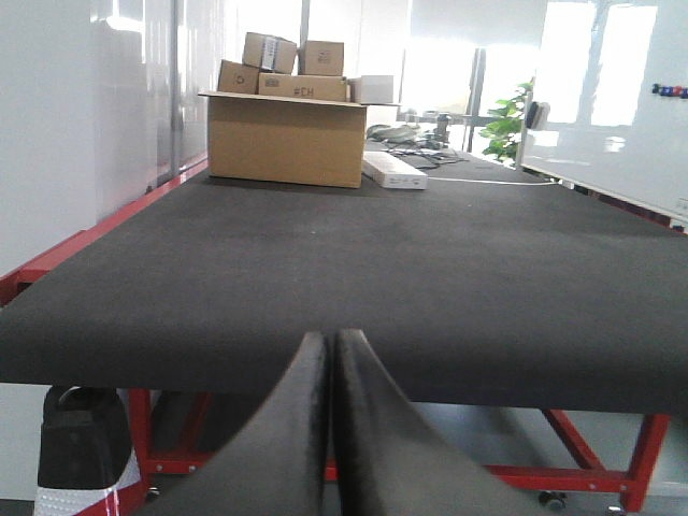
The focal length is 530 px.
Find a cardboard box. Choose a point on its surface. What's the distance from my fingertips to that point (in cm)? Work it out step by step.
Where the fingertips would meet: pixel (335, 367), depth: about 12.0 cm
Cardboard box: pixel (266, 139), depth: about 150.3 cm
Forward = object depth - fingertip depth = 150.3 - 12.0 = 138.3 cm
Right of the fingertips: about -19.3 cm
Down from the fingertips: about -30.0 cm
Total distance = sqrt(forward^2 + right^2 + down^2) = sqrt(138.3^2 + (-19.3)^2 + (-30.0)^2) = 142.8 cm
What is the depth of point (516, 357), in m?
0.626
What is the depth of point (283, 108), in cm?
146.7
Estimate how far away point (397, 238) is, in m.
1.046
